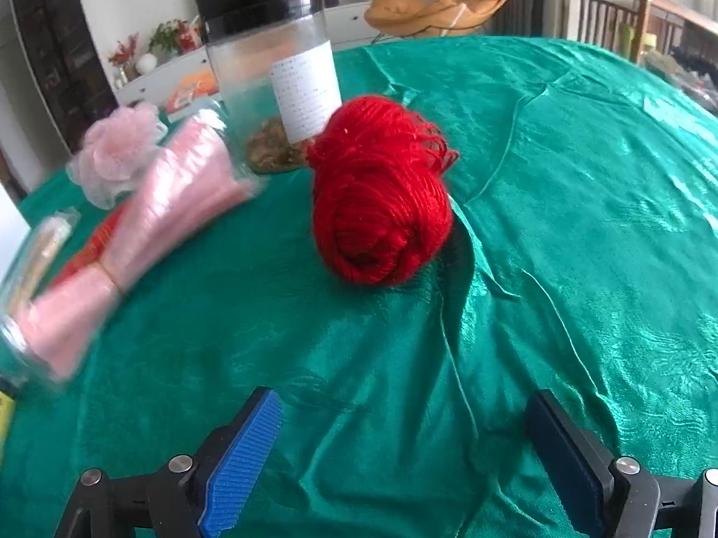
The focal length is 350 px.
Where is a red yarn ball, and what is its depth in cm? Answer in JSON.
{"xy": [381, 194], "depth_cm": 12.4}
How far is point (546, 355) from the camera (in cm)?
12.6
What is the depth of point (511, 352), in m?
0.128
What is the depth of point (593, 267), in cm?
15.0
